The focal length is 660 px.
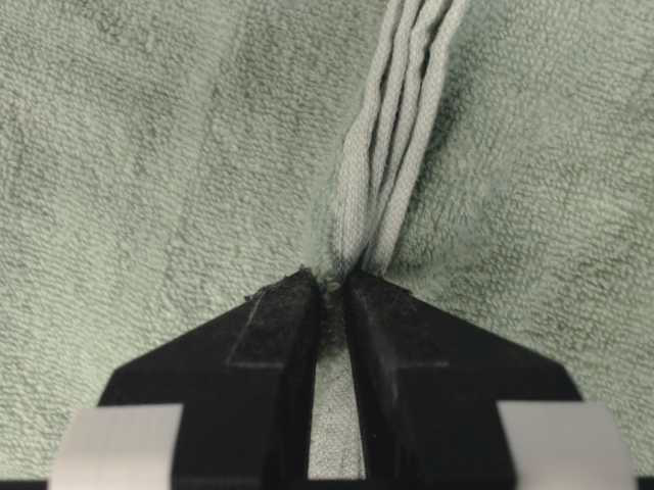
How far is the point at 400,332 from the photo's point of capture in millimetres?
104

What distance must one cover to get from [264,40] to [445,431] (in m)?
0.121

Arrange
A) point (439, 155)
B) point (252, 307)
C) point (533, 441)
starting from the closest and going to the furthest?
1. point (533, 441)
2. point (252, 307)
3. point (439, 155)

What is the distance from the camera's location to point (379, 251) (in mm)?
150

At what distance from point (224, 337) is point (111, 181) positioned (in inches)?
3.34

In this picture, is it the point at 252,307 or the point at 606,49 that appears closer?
the point at 252,307

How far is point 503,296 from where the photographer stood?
0.166 metres

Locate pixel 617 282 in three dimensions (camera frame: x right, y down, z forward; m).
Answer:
(0.073, 0.007, 0.164)

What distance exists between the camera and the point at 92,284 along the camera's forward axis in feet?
0.563

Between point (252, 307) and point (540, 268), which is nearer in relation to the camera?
point (252, 307)

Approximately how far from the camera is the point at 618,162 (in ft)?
0.545

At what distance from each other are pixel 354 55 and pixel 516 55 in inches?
1.58

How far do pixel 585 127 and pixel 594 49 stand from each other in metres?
0.019

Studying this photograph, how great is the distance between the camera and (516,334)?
0.552 ft

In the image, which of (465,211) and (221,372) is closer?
(221,372)

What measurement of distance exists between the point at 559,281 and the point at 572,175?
2.7 centimetres

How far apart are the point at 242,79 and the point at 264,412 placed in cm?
10.9

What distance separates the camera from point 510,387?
83mm

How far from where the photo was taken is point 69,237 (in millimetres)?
170

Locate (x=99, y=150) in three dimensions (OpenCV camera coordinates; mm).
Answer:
(-57, -26, 168)

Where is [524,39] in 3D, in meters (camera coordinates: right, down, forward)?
(0.049, -0.053, 0.163)

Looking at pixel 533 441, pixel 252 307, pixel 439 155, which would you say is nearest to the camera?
pixel 533 441

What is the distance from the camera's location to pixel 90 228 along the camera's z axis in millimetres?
170
